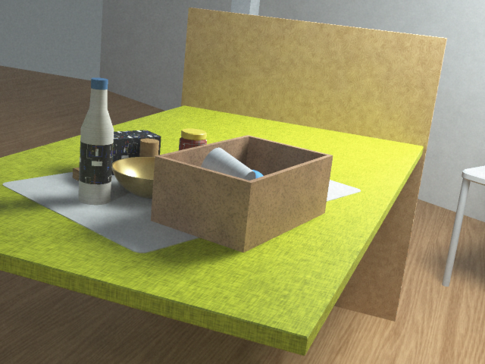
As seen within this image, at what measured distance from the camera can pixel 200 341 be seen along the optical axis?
2.014 m

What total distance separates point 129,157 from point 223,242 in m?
0.433

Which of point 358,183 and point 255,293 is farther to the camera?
point 358,183

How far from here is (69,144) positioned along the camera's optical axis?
1679mm

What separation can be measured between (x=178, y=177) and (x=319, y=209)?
318 millimetres

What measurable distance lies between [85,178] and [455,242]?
172.1 cm

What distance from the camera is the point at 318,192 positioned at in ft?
4.272

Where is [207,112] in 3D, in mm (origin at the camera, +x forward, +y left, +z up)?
(2283, 120, 235)

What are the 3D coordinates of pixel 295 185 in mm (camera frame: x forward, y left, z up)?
(1211, -96, -6)

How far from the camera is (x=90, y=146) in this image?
1.226m

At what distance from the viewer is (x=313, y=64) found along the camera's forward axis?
7.126 feet

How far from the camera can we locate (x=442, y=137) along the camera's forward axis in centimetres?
358.8

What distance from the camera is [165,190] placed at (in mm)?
1174

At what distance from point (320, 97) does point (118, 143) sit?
0.931 meters

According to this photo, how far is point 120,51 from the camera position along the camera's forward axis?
19.380ft

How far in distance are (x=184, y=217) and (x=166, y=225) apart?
0.046 m

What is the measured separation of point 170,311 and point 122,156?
1.974 feet

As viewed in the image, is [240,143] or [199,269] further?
[240,143]

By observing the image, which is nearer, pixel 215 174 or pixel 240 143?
pixel 215 174

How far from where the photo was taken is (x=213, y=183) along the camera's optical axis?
1.114 meters

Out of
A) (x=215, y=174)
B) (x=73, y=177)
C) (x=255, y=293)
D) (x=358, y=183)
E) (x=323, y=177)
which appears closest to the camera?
(x=255, y=293)

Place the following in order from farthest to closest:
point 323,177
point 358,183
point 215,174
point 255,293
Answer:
point 358,183
point 323,177
point 215,174
point 255,293

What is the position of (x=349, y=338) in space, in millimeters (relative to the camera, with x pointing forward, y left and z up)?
(2126, -339, -494)
